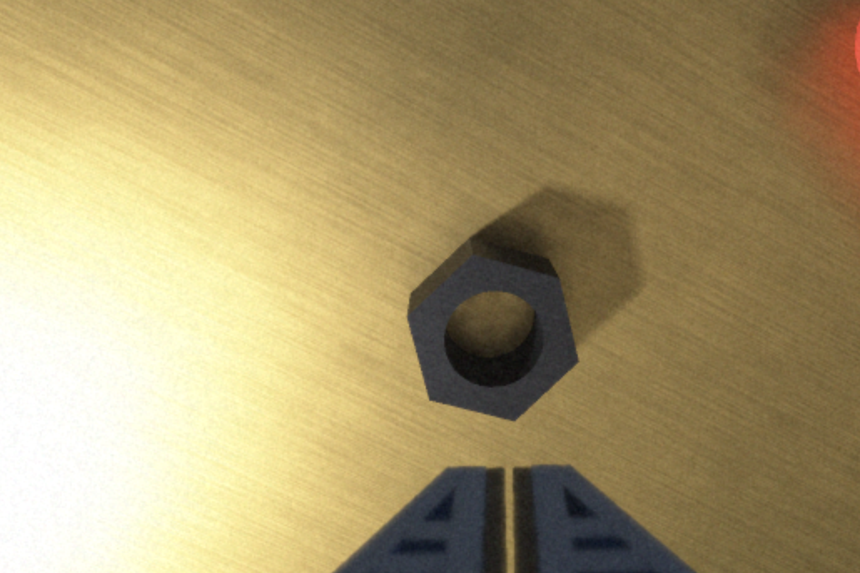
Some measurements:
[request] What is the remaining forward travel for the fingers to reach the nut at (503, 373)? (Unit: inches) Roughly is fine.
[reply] Approx. 4 in.
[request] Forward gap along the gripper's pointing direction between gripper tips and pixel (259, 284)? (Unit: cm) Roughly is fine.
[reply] 11 cm ahead.
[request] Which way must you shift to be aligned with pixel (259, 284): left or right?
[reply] I'd say left.
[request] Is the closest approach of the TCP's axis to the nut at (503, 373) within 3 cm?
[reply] Yes.
